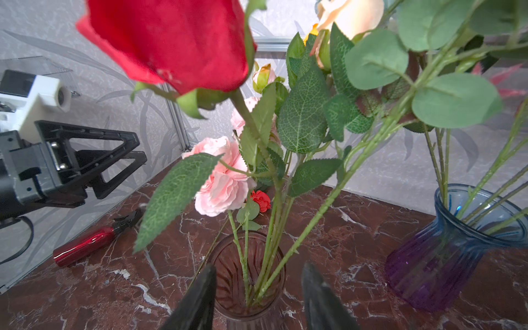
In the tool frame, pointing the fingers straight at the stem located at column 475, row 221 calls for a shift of 33 cm to the right and 11 cm down.
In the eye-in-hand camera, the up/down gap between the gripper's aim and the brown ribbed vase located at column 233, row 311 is 13 cm down.
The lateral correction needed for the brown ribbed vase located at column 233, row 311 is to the left.
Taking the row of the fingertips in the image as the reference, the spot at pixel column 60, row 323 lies below it.
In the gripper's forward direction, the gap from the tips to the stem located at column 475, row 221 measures 15 cm.
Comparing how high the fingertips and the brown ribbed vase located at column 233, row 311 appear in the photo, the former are higher.
